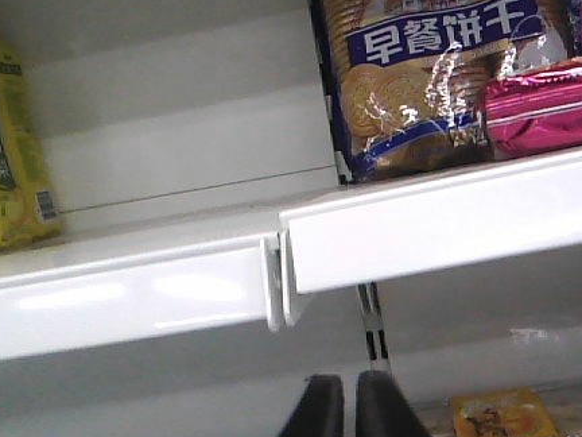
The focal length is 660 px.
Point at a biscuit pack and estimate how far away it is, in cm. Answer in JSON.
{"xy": [431, 57], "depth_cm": 48.5}
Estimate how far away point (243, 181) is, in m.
0.614
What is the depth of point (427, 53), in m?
0.485
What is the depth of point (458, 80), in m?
0.482
